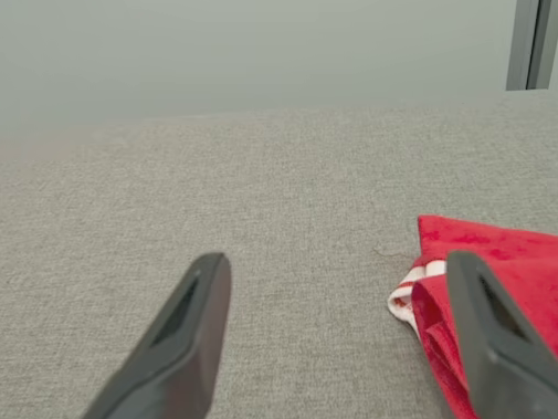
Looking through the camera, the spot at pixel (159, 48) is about 714 mm away.
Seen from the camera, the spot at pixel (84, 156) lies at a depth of 417 mm.
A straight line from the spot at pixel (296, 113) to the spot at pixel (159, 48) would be 336 mm long.
